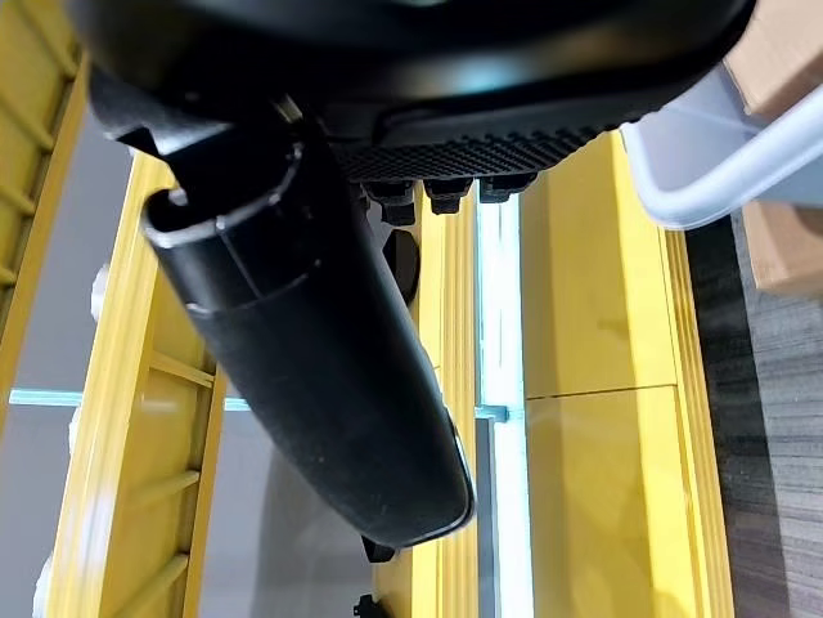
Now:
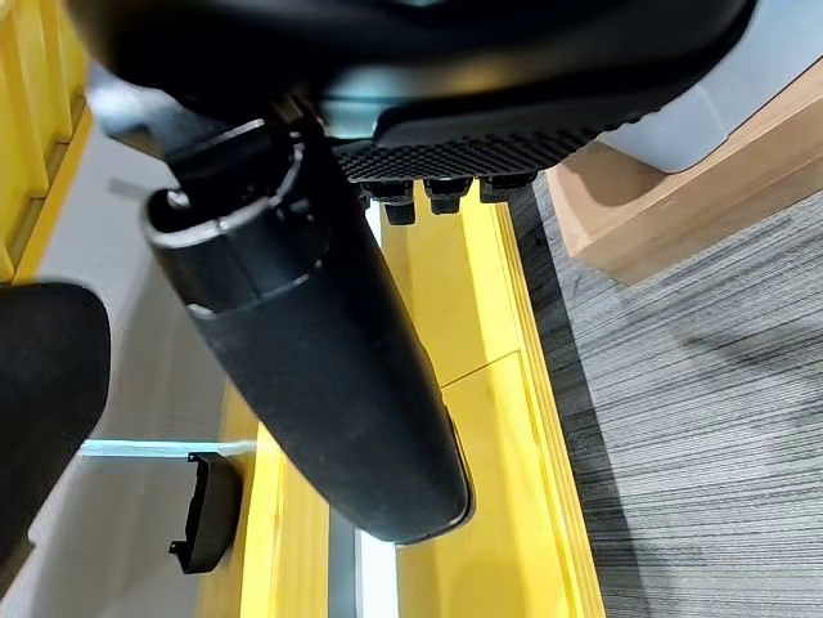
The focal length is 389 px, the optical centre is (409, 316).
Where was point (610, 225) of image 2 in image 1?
[818, 261]
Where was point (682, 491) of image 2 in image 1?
out of view
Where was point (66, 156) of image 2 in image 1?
hidden
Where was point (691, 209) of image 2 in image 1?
out of view
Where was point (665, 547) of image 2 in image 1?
[820, 598]
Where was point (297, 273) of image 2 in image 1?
on the gripper
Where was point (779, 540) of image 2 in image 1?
out of view
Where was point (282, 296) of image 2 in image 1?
on the gripper
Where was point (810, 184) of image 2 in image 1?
out of view
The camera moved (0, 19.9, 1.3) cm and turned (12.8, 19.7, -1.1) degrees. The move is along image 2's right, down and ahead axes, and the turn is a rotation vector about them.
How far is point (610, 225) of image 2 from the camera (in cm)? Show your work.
Match in image 1: (818, 261)
Lens distortion: small
With the camera's turn undone = (818, 261) rotated by (-12.8, -19.7, 1.1) degrees = (604, 357)
Disparity in y = 357 − 225 = 132 px
Pixels from centre = 357 − 316 = 41 px
Depth = (focal length × move down − pixels from centre × move ahead) / disparity = (389 × 19.9 − 41 × 1.3) / 132 = (7741.1 − 53.3) / 132 = 7687.8 / 132 = 58.2 cm
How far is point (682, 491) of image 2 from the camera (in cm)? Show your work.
Match in image 1: out of view, so can't triangulate
Depth by eye ≈ 59.1 cm
